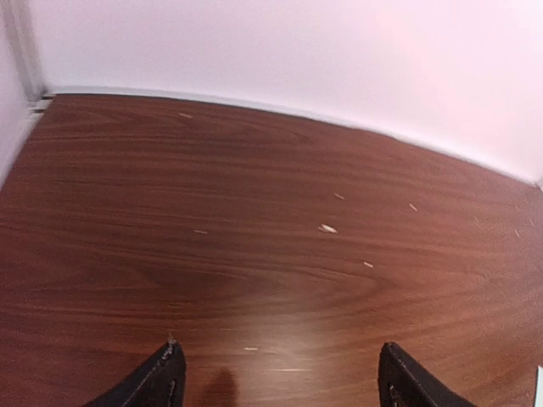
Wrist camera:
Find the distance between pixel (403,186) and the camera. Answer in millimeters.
362
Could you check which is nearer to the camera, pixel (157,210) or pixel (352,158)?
pixel (157,210)
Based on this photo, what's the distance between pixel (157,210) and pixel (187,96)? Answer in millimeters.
180
